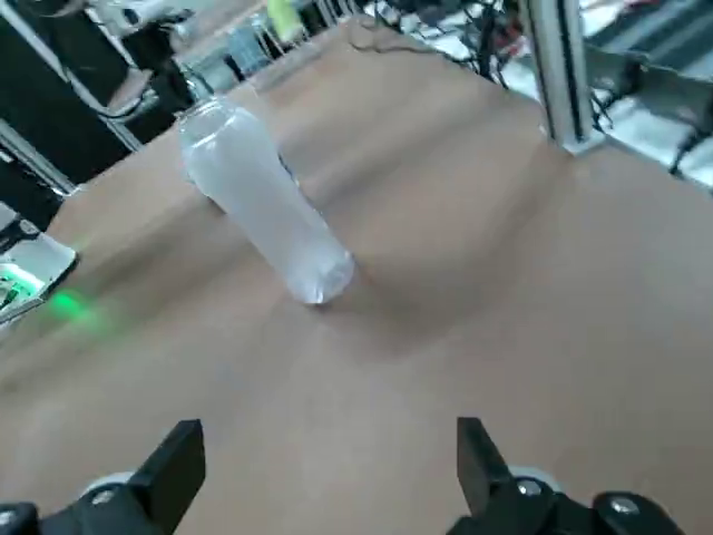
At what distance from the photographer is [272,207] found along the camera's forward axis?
1.391 feet

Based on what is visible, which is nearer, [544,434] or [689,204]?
[544,434]

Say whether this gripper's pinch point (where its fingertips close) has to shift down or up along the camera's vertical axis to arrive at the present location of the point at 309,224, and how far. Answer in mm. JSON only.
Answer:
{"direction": "up", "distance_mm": 102}

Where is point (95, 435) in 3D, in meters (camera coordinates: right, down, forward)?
(-0.324, 0.205, 0.528)

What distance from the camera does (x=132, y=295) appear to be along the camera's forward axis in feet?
2.459

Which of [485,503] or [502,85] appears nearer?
[485,503]

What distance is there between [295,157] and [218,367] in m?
0.477

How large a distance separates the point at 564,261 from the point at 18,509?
1.341ft

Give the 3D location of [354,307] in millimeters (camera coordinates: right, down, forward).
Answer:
(-4, 42, 481)

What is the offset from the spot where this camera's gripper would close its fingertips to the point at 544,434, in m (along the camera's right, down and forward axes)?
(0.141, 0.062, 0.148)

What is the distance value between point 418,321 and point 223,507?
0.244m

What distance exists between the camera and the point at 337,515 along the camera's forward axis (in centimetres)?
32.9

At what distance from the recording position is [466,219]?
501mm

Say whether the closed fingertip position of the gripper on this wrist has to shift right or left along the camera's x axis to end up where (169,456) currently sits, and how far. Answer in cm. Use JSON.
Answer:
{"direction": "left", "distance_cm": 4.2}

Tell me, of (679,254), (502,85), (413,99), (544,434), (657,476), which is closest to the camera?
(657,476)

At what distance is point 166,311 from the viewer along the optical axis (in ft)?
2.168

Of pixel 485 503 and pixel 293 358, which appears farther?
pixel 293 358

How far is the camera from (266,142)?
0.405 meters

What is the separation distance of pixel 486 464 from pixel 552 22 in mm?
438

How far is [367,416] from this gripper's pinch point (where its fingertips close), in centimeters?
23.4

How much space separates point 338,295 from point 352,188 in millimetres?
223

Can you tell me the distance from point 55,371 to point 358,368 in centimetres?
55.6

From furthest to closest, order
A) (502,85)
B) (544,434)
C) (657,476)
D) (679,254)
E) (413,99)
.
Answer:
(413,99), (502,85), (679,254), (544,434), (657,476)

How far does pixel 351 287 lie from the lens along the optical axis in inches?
20.01

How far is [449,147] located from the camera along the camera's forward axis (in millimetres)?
624

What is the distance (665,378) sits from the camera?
0.294 meters

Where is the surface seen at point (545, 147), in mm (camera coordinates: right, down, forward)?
(230, -150, 527)
